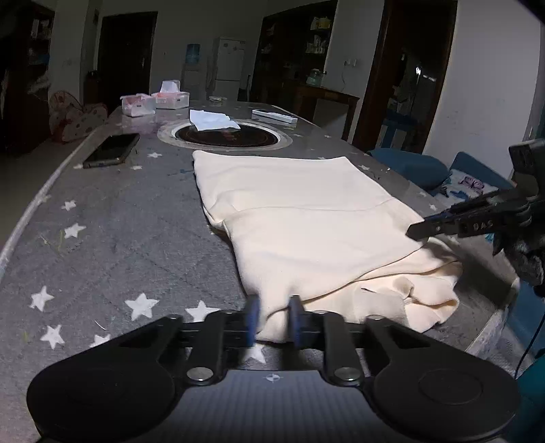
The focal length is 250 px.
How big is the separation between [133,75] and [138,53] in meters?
0.44

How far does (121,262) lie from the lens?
0.19 meters

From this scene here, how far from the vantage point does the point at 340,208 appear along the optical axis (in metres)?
0.30

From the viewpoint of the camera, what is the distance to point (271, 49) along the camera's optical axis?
3.68 meters

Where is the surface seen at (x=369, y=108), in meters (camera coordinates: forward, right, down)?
(2.247, 0.983, -1.361)

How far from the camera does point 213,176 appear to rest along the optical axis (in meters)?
0.32

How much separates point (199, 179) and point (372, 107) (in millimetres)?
2603

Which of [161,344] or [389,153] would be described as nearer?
[161,344]

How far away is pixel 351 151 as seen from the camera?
1.963ft

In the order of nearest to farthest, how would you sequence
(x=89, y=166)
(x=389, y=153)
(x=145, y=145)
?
1. (x=89, y=166)
2. (x=145, y=145)
3. (x=389, y=153)

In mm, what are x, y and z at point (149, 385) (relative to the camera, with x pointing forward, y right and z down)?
(50, -32, 37)

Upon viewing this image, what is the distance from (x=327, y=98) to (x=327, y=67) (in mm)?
863

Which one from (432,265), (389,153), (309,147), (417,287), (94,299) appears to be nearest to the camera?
(94,299)

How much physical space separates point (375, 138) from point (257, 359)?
294.3 cm

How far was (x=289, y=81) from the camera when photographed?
212.2 centimetres

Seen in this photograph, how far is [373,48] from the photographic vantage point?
191.5 centimetres

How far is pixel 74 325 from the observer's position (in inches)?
5.10

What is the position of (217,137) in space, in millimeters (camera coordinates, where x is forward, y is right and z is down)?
(520, -126, -226)

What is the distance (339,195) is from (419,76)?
420.5 cm

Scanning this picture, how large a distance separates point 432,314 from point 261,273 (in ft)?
0.47

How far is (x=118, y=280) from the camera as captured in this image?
0.565 ft

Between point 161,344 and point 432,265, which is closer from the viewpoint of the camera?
point 161,344

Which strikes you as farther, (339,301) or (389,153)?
(389,153)
